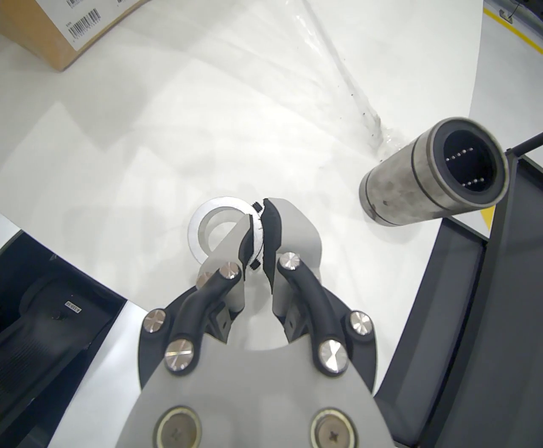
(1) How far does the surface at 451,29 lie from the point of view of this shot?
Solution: roughly 8.0 in
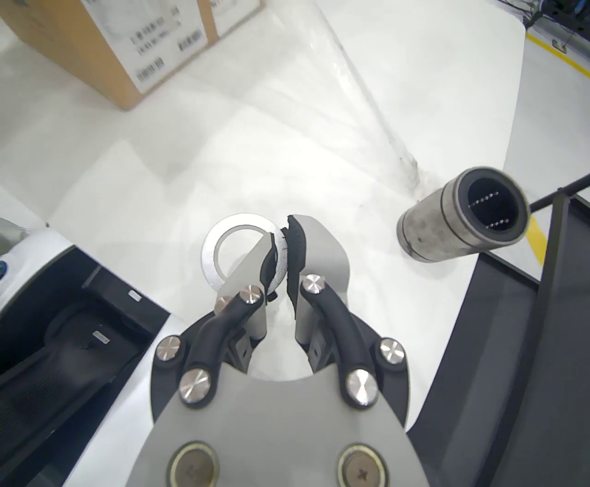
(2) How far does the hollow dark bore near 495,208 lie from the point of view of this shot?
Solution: roughly 5.3 in
